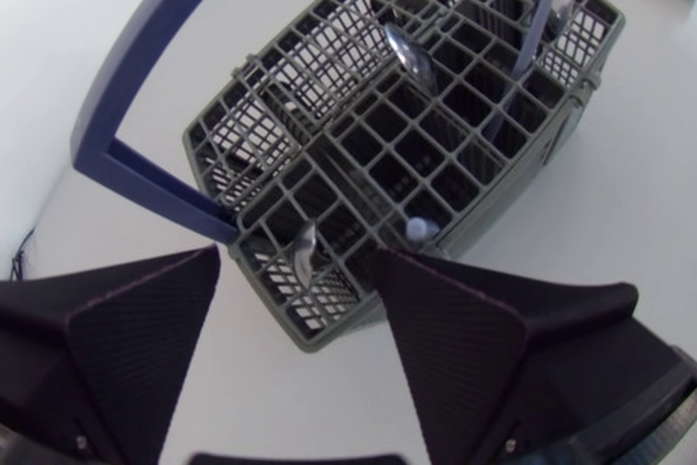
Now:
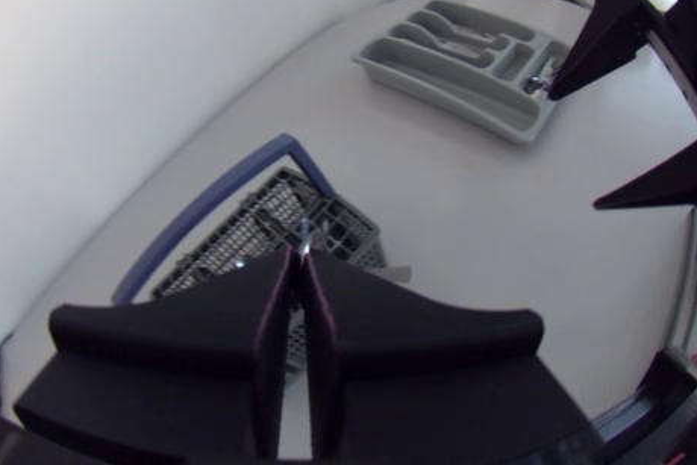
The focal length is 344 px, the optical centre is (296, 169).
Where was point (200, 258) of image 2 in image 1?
[278, 63]
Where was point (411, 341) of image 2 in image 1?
on the gripper
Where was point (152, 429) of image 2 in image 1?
on the gripper
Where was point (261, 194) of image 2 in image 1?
out of view
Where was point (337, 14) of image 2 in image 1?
out of view
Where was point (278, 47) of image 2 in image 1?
out of view
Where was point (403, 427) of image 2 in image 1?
on the gripper
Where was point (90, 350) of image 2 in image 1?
on the gripper
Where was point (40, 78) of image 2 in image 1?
out of view
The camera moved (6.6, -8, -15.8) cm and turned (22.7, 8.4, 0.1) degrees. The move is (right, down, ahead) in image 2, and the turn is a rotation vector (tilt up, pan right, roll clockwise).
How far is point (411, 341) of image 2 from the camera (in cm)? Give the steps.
In image 1: it moves with the camera, so can't triangulate
Depth ≈ 3.9 cm
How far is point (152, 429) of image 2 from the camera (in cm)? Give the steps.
In image 1: it moves with the camera, so can't triangulate
Depth ≈ 2.8 cm
